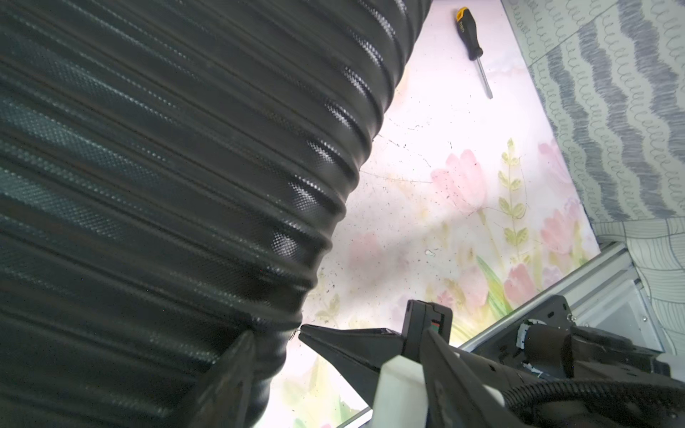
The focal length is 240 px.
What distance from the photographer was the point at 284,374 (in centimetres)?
28.9

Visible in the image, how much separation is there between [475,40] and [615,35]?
0.731 ft

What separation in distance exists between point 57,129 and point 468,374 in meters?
0.15

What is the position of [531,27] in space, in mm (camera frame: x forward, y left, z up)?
(496, -399, 353)

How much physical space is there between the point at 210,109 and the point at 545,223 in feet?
1.77

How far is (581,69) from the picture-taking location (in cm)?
44.9

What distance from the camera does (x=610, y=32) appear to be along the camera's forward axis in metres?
0.41

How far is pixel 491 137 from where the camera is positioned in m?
0.42

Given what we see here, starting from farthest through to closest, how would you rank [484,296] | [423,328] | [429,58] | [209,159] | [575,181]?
1. [575,181]
2. [429,58]
3. [484,296]
4. [423,328]
5. [209,159]

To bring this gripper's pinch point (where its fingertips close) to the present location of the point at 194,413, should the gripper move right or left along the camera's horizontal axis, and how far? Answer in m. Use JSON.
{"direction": "left", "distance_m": 0.036}

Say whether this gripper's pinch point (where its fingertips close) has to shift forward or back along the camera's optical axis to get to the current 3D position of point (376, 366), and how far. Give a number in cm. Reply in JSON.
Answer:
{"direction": "forward", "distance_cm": 6.6}

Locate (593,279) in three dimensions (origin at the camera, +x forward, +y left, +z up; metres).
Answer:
(0.433, -0.461, -0.120)

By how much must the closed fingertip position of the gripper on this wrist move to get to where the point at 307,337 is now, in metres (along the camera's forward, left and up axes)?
(0.088, 0.025, -0.041)

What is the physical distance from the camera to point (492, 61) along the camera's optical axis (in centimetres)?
45.0

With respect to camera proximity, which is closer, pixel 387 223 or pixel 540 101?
pixel 387 223

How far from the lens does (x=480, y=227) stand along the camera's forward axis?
0.39 meters

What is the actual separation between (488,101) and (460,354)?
1.393 ft

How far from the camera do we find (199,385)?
0.07 metres

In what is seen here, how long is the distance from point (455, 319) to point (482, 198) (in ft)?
0.61

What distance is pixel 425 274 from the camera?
1.160ft

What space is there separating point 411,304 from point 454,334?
0.807ft

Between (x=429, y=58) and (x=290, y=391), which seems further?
(x=429, y=58)

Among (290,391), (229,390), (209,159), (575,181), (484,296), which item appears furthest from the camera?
(575,181)

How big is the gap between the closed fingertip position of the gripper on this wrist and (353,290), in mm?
235

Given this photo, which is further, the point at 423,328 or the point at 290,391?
the point at 290,391

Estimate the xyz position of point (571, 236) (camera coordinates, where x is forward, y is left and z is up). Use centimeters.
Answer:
(44.1, -42.8, -4.8)

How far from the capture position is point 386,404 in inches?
3.59
